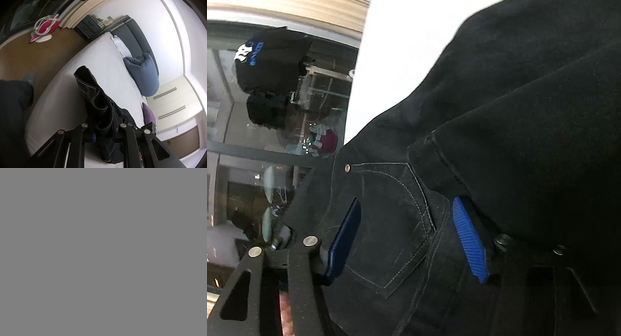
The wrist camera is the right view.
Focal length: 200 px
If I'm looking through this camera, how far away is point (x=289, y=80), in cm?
93.8 cm
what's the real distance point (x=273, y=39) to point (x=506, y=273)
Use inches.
58.4 in
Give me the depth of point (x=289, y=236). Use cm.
30.5 cm
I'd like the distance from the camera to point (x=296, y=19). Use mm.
1025 mm
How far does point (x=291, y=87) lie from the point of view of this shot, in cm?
97.7 cm
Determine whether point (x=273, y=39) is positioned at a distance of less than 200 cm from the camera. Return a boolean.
true
